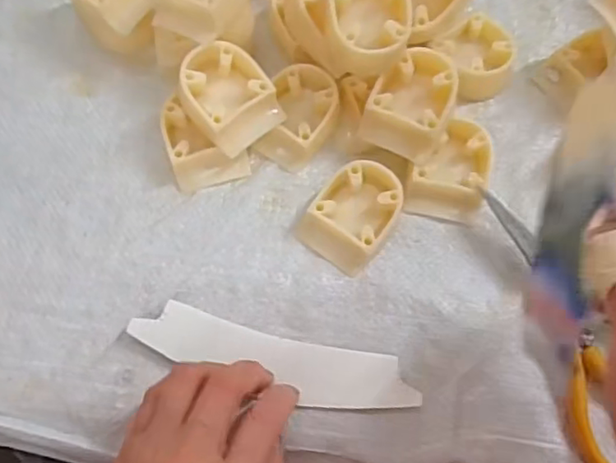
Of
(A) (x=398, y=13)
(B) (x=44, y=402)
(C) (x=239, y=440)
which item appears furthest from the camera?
(A) (x=398, y=13)

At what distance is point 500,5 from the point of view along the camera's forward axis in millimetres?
420

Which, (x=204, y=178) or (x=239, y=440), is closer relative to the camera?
(x=239, y=440)

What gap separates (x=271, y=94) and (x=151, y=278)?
0.129 meters

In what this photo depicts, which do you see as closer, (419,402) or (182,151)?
(419,402)

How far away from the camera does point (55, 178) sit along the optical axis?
359mm

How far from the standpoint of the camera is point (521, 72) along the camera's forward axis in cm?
40.2

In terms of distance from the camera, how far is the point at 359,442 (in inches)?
12.45

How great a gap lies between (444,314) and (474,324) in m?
0.017

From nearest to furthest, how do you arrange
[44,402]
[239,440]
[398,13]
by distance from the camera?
[239,440] < [44,402] < [398,13]

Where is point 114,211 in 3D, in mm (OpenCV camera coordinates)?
(-116, -12, 354)

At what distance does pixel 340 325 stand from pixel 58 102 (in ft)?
0.746

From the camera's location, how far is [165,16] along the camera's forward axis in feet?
1.166

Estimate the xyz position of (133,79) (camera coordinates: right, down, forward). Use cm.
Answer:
(-11.7, -10.1, 39.3)

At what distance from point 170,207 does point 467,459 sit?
0.218m

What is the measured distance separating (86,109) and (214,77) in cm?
9.1

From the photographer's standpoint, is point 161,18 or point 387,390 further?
point 161,18

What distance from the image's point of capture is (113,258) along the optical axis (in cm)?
34.0

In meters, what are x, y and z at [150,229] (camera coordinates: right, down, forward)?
(-0.093, -0.001, 0.348)

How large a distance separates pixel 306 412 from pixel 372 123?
169mm

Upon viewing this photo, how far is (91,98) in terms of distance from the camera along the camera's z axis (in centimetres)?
38.0

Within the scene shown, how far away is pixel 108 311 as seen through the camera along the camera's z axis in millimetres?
328

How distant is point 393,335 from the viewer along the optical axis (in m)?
0.332
